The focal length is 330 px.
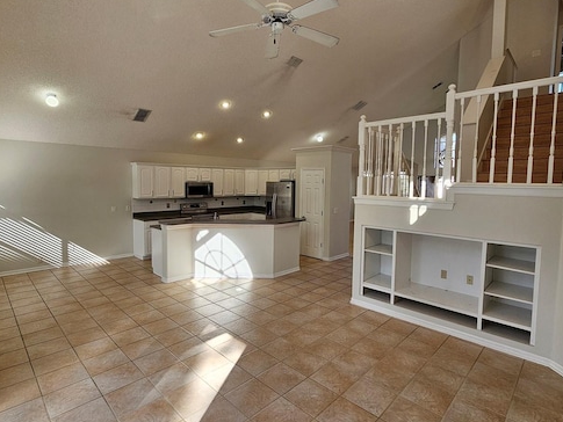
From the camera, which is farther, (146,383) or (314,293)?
(314,293)

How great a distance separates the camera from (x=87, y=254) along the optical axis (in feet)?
21.7

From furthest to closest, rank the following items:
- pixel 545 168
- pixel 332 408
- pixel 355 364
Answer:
pixel 545 168 > pixel 355 364 > pixel 332 408

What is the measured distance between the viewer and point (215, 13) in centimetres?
424

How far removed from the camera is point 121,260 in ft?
22.7

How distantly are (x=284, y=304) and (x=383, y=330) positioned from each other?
1345 mm

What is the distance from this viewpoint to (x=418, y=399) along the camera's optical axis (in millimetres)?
2571

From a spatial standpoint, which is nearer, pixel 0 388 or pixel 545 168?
pixel 0 388

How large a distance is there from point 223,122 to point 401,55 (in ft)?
12.8

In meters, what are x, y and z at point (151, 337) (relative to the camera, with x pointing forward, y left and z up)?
(3.54, 1.40, -1.37)

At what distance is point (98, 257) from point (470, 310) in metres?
6.66

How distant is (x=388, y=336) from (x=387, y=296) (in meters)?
0.94

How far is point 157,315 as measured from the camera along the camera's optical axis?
4106 millimetres

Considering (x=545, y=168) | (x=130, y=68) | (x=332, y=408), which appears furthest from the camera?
(x=130, y=68)

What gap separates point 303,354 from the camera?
10.5ft

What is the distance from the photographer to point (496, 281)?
3.82 metres

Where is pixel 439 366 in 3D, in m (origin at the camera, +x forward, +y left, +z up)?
(3.03, -1.46, -1.44)

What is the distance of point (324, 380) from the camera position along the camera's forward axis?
280cm

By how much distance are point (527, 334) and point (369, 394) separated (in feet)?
6.57

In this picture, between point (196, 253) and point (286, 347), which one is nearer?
point (286, 347)

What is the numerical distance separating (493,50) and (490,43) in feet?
4.07

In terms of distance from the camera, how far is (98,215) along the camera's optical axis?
21.9ft

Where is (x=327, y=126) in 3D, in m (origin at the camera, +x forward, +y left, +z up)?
(8.70, -1.24, 2.26)
